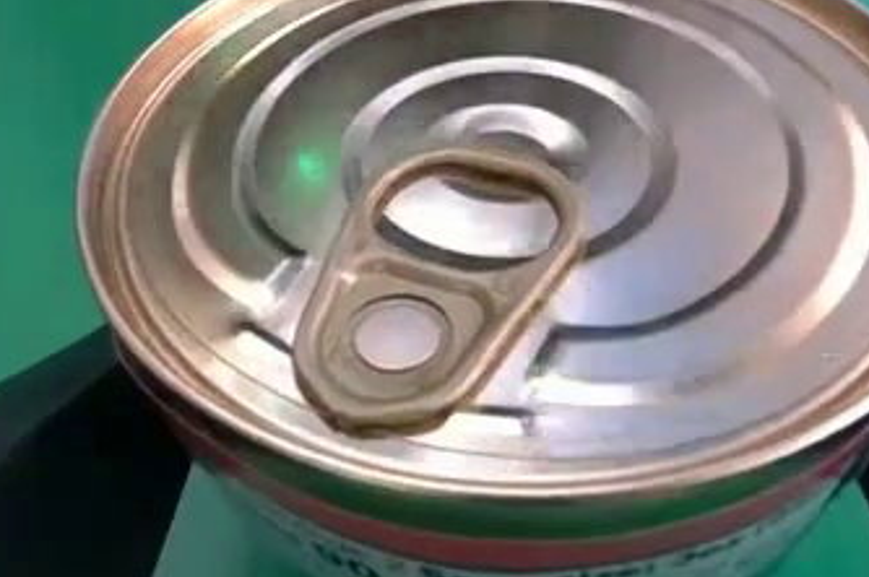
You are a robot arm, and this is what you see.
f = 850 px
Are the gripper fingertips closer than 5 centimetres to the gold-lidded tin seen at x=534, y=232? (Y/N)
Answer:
Y
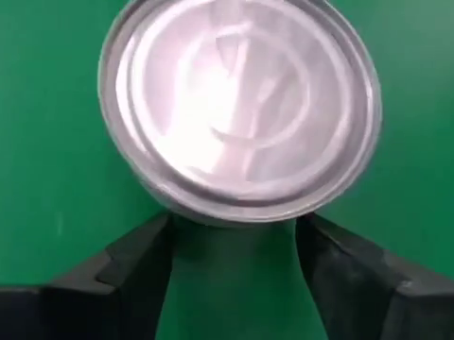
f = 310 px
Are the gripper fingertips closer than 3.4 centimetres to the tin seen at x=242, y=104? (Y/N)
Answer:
N
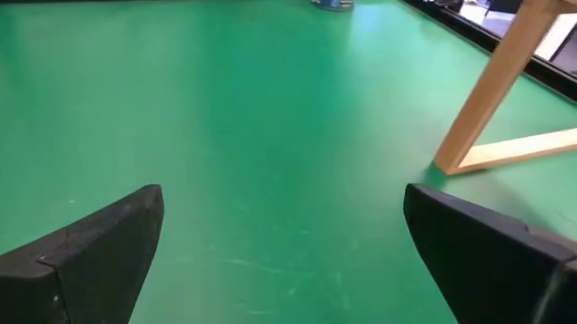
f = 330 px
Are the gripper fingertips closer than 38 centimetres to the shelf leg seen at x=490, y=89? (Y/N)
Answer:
Y
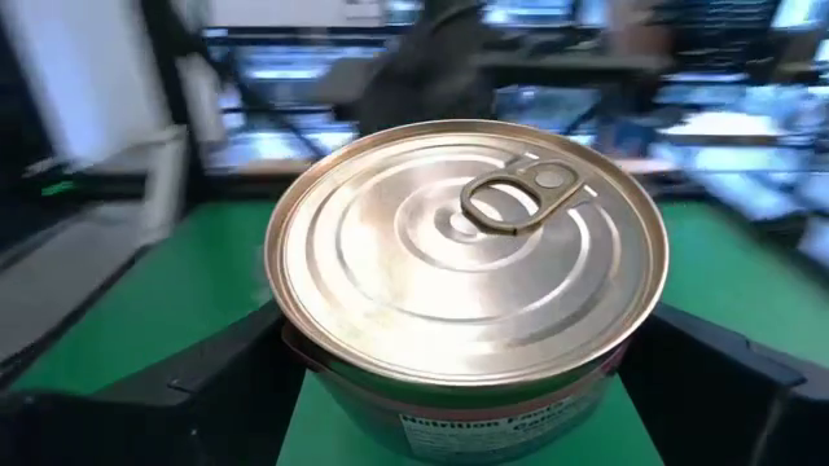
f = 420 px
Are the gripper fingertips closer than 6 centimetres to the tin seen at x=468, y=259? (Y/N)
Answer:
Y
